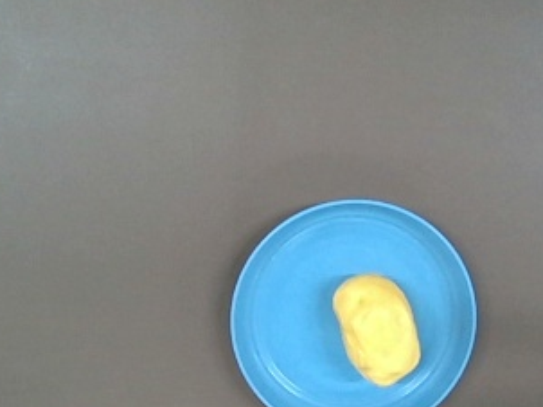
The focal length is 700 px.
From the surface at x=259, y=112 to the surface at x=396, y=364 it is 22.5 centimetres.
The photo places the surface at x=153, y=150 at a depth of 57.0 centimetres.
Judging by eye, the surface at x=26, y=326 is 58.4 centimetres from the camera.
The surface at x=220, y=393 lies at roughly 58.1 centimetres from the camera.
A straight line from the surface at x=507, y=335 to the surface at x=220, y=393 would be 24.9 centimetres long.
